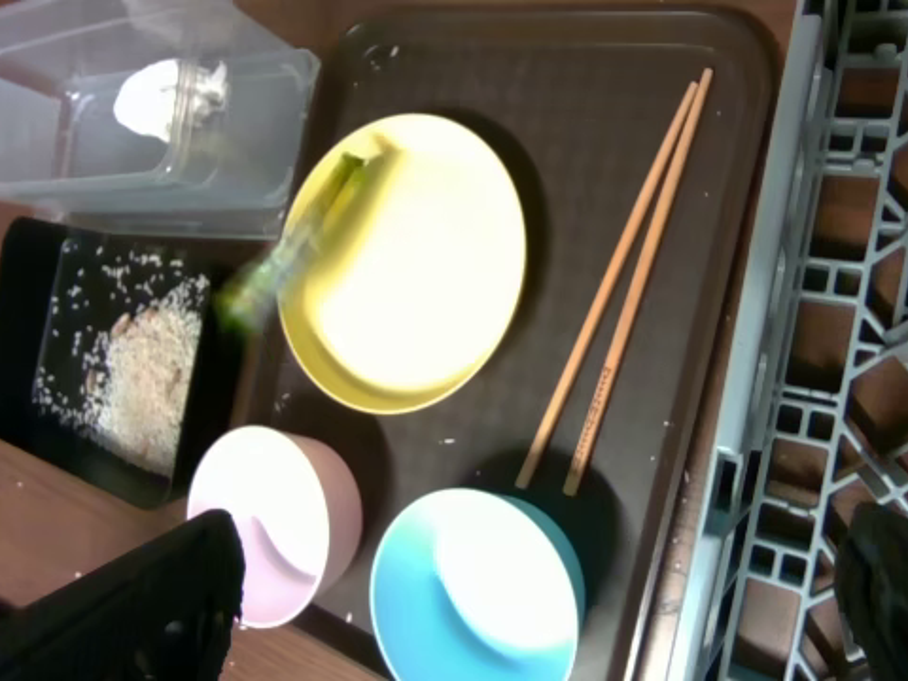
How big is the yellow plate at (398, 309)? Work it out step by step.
True size ≈ 18.5 cm
Opposite edges: (392, 412), (416, 114)
Size in pixels = √((416 − 392)² + (412 − 114)²) = 299 px
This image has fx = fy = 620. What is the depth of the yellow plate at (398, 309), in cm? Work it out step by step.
Depth = focal length × true size / size in pixels = 620 × 18.5 / 299 = 38.4 cm
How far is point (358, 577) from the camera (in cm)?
39.1
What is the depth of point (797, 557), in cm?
28.4
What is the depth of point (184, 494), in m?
0.43
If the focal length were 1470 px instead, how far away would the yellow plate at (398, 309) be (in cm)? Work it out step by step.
Depth = focal length × true size / size in pixels = 1470 × 18.5 / 299 = 91.0 cm
